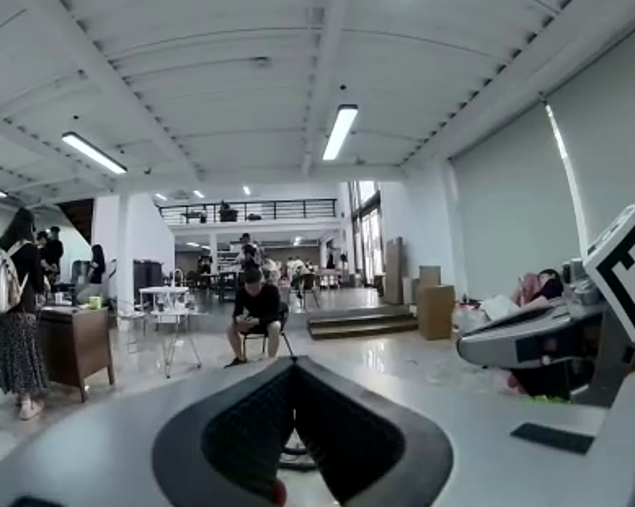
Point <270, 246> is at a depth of 5.34 m.
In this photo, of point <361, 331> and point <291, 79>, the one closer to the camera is point <291, 79>.
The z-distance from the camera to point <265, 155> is 3.72 m.
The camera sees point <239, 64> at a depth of 1.79 m.
